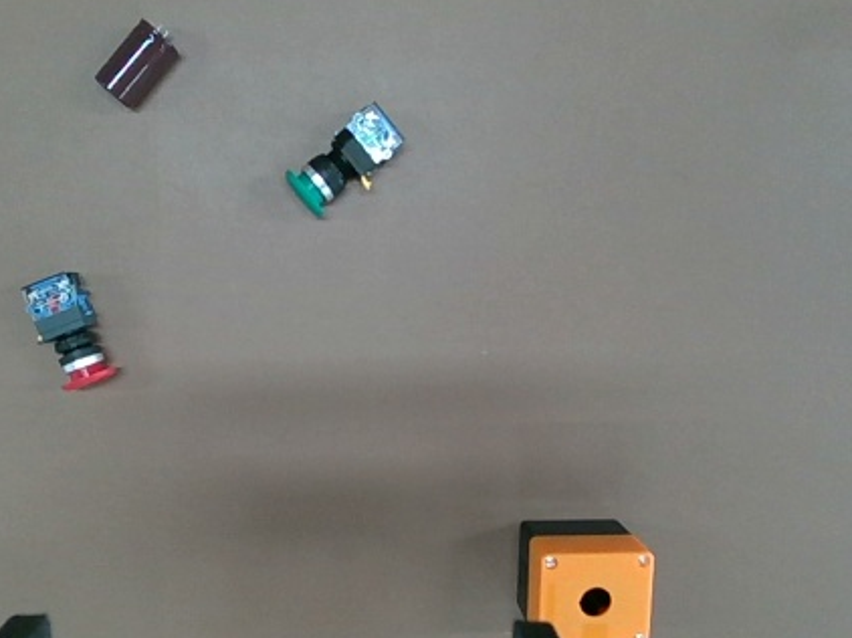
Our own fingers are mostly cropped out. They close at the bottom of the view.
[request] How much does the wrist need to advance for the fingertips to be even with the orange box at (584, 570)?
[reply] 35.1 cm
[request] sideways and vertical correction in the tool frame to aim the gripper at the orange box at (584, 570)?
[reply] right: 18.0 cm; down: 13.0 cm
